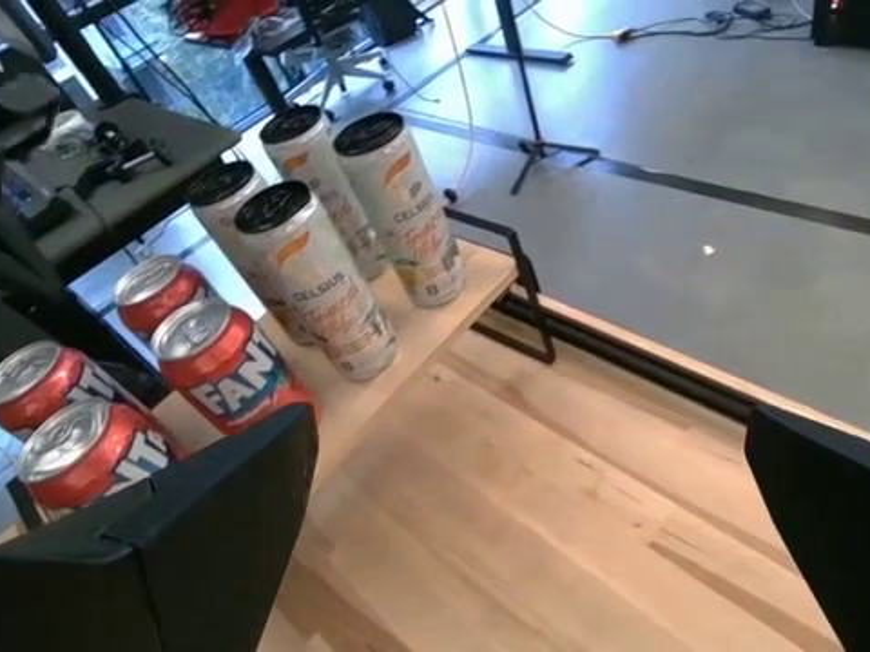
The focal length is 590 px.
**Side offset from my fingertips to the reds at (212,364)?
A. 18.3 centimeters right
B. 18.3 centimeters left**
B

**How far in front of the end effector tip, along its axis, is the reds at (212,364)?
A. 34.4 centimeters
B. 50.7 centimeters
C. 23.4 centimeters**
C

